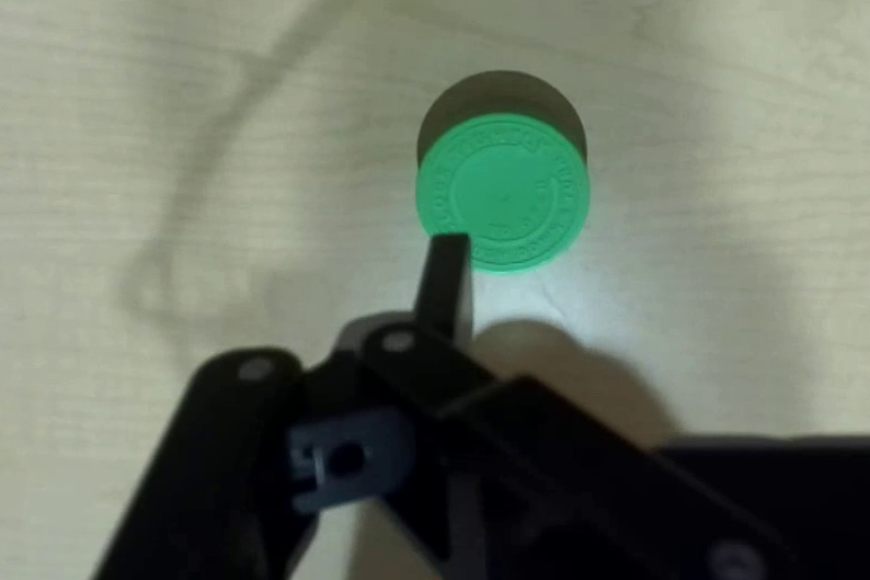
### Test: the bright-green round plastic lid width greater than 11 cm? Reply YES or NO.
NO

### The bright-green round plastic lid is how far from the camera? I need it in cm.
31.1 cm

